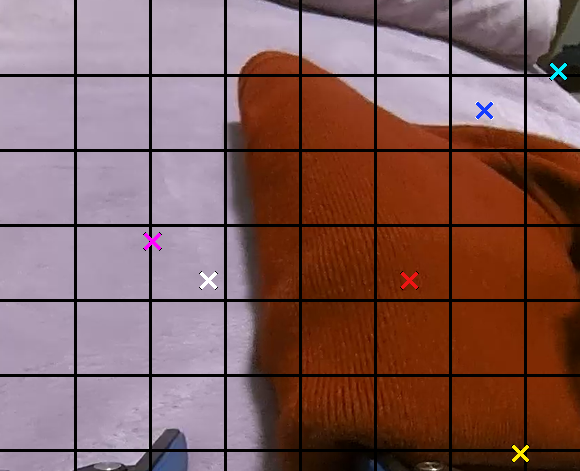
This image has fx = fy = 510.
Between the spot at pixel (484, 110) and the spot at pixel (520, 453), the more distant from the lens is the spot at pixel (484, 110).
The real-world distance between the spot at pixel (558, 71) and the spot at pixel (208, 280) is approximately two thousand two hundred sixty-nine millimetres.
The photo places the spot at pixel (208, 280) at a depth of two hundred eighteen millimetres.
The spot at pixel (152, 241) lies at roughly two hundred thirty millimetres from the camera.
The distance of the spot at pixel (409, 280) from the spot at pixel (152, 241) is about one hundred thirty millimetres.
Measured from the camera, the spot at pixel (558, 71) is one thousand nine hundred sixty-four millimetres away.
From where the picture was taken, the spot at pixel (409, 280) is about one hundred forty-six millimetres away.
